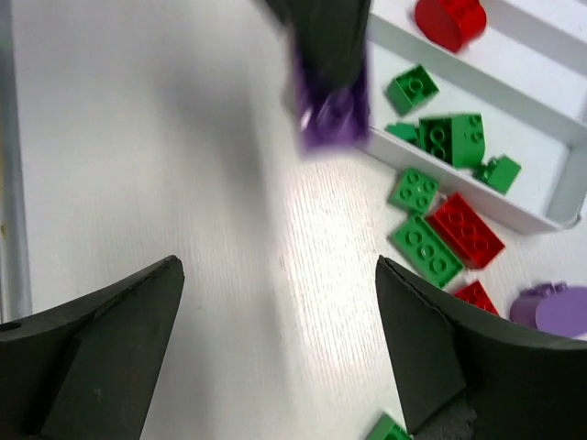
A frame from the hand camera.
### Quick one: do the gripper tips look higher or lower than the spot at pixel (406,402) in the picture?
higher

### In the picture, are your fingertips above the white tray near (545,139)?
no

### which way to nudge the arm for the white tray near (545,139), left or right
right

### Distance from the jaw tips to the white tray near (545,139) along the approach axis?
20.4 centimetres

